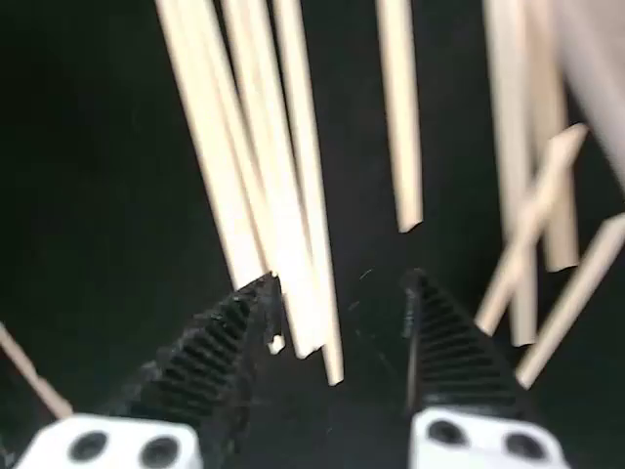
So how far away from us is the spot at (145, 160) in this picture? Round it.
0.17 m
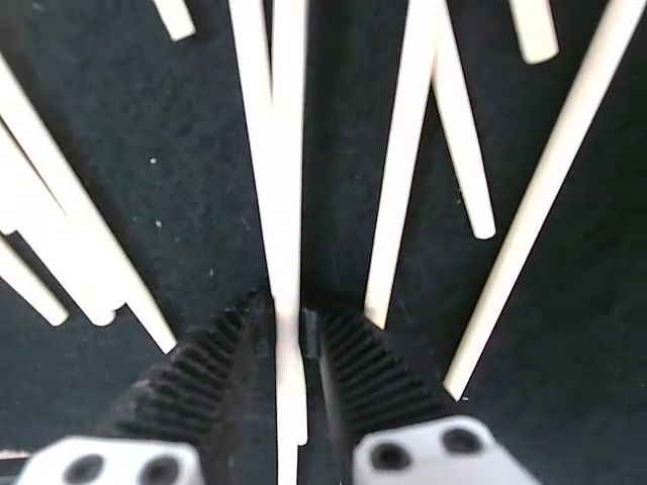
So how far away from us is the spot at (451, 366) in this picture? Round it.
0.12 m
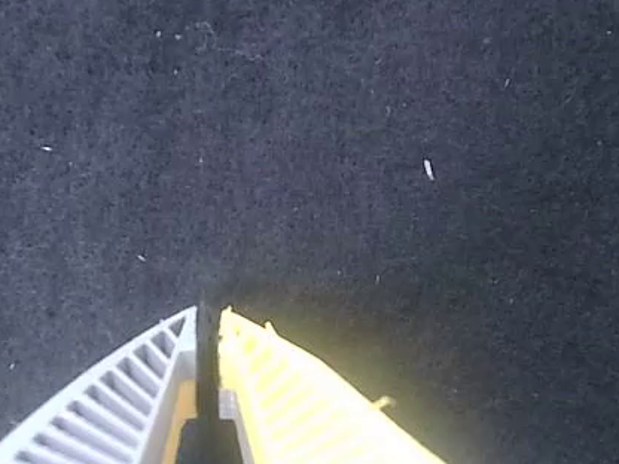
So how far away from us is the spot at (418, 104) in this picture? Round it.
0.14 m
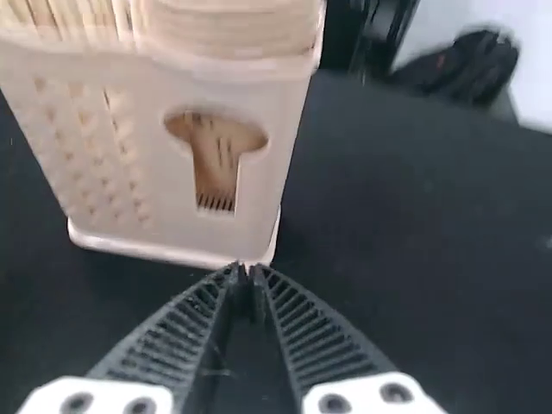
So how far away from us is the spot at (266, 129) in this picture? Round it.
0.17 m
